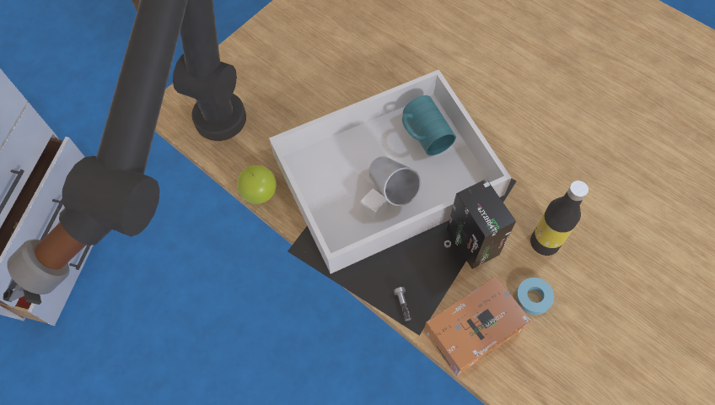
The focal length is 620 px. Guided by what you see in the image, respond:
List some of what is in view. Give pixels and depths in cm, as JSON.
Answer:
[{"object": "box", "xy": [475, 325], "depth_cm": 112.2}, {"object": "cup", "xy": [398, 184], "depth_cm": 129.2}, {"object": "bolt", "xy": [402, 302], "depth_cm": 119.0}]

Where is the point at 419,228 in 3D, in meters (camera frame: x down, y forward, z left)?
(0.051, 1.245, -0.124)

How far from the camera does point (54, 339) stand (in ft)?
6.50

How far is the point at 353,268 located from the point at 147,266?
1099mm

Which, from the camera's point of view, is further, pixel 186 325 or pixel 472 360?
pixel 186 325

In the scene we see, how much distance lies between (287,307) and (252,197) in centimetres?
83.0

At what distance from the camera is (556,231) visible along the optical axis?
1.14 meters

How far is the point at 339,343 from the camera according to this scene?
1956 mm

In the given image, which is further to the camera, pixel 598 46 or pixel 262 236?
pixel 262 236

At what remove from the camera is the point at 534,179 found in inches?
52.02

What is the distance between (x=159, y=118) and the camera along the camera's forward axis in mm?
1411

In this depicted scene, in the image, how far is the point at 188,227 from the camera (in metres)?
2.15

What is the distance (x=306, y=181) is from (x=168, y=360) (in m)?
0.95

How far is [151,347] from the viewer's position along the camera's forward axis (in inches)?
77.33

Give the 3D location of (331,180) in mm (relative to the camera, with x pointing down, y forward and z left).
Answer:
(-48, 1327, 55)

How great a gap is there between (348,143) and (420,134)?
16.1 centimetres

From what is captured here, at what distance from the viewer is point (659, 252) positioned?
4.074 feet

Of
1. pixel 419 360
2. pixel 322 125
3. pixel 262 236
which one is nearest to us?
pixel 322 125
